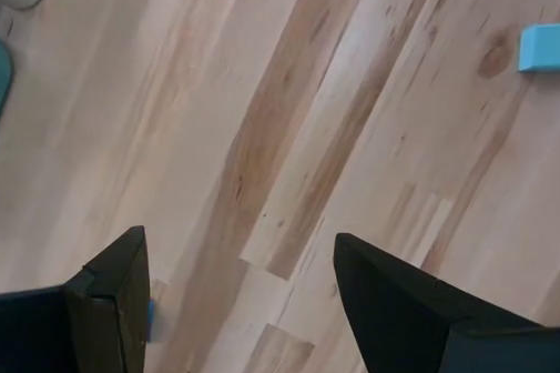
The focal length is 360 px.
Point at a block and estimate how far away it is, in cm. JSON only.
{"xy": [555, 44], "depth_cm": 24.3}
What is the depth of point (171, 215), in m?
0.294
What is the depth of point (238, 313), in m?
0.296
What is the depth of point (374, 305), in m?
0.082
